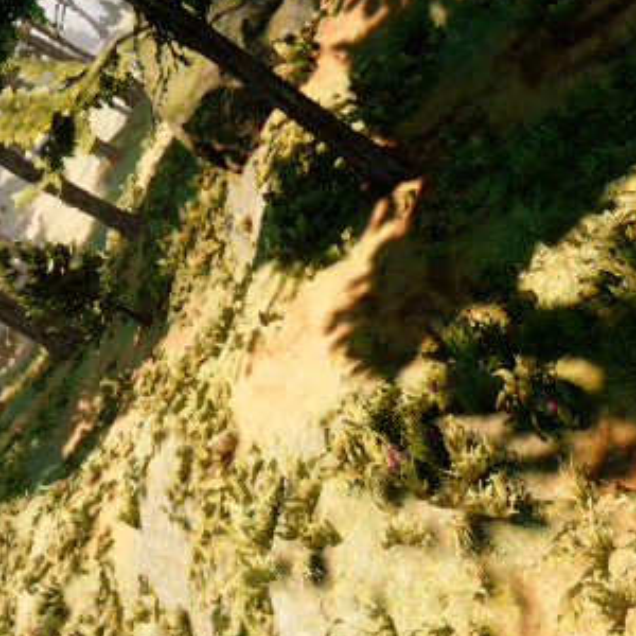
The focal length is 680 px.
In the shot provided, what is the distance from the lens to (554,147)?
214 inches

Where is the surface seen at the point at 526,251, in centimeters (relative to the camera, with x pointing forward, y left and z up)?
(511, -155, 53)

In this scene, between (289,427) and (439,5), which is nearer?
(289,427)

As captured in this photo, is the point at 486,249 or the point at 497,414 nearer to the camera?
the point at 497,414

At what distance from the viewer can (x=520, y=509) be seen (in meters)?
3.93

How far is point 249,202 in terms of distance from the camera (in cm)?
1048

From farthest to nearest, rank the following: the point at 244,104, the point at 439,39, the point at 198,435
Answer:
the point at 244,104 > the point at 198,435 > the point at 439,39

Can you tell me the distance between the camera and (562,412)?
4.05 meters

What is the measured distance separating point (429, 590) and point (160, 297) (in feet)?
37.1

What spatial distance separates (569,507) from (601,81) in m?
3.38

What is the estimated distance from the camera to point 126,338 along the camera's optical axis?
16.6 meters

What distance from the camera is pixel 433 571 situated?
3944 mm

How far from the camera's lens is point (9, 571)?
13.3 meters

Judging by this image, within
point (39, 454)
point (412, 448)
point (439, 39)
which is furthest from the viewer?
point (39, 454)

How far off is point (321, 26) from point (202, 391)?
16.7 ft

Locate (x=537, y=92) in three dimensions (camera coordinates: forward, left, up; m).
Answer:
(5.91, -1.96, 2.04)

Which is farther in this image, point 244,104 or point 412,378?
point 244,104

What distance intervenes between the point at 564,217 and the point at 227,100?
5.80m

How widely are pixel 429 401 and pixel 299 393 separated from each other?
1.78 meters

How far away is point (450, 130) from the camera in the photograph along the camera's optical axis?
6586mm

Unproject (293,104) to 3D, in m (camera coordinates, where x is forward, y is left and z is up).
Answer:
(6.20, 0.23, 2.04)

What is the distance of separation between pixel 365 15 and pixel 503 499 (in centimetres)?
639

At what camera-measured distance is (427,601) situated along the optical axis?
391 cm
